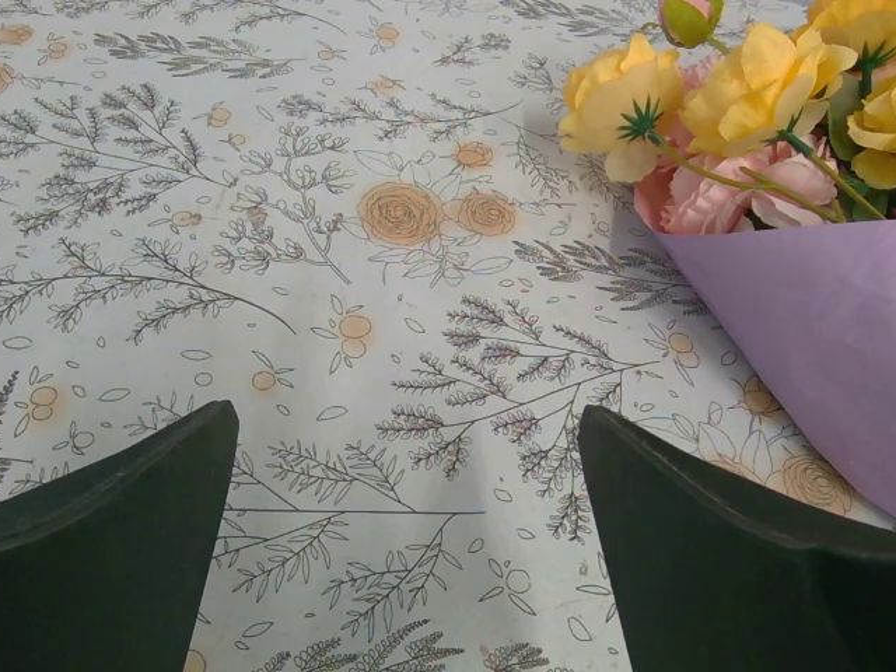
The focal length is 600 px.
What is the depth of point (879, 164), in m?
0.24
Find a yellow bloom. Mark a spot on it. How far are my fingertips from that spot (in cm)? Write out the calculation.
Where the fingertips would meet: at (411, 418), depth ≈ 14.9 cm
Yellow bloom: at (769, 84), depth ≈ 22.0 cm
Forward = object depth - fingertip depth = 22.0 - 14.9 = 7.1 cm
Right of the fingertips ≈ 13.1 cm
Down from the fingertips ≈ -11.4 cm
Straight-line distance = √(forward² + right² + down²) = √(7.1² + 13.1² + (-11.4)²) = 18.8 cm
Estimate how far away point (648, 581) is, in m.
0.11
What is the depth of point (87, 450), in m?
0.21
